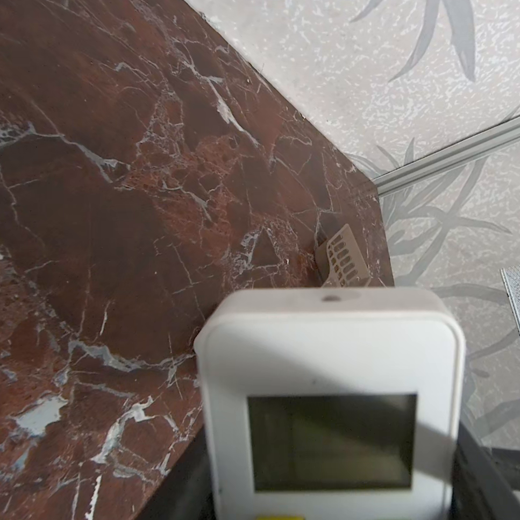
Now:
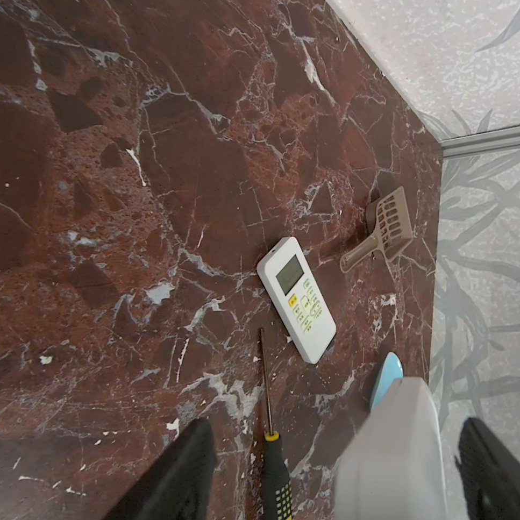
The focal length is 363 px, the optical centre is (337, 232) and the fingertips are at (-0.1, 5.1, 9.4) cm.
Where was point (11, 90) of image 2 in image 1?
out of view
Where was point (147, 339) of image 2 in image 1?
[24, 499]
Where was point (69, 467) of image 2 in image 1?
out of view
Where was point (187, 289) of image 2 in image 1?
[89, 399]
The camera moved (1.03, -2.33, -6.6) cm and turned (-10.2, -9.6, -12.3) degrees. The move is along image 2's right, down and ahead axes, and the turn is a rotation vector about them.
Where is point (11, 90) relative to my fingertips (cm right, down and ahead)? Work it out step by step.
Same point in image 1: out of view, so can't triangulate
Estimated depth: about 21.5 cm
Right of the camera: about -19.4 cm
Down from the camera: about -7.9 cm
From the fingertips = (right, down, depth) - fingertips = (-19.4, -7.9, 21.5) - (-0.1, 5.1, 9.4) = (-19.3, -13.0, 12.1) cm
Between the fingers? no
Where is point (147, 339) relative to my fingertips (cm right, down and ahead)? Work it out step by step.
Same point in image 1: (24, 499)
Lens distortion: small
Without the rotation = (24, 499) rotated by (10.2, 9.6, 12.3) degrees = (105, 336)
Parallax in x = 105 - 147 = -42 px
Pixels from centre = 105 - 337 = -232 px
Depth = (focal length * move right - pixels from centre * move ahead) / parallax = (363 * 1.03 - (-232) * (-6.6)) / (-42) = (373.89 - 1531.2) / (-42) = -1157.31 / (-42) = 27.6 cm
Right of the camera: about -14.5 cm
Down from the camera: about 7.6 cm
From the fingertips = (right, down, depth) - fingertips = (-14.5, 7.6, 27.6) - (-0.1, 5.1, 9.4) = (-14.4, 2.5, 18.2) cm
Between the fingers? no
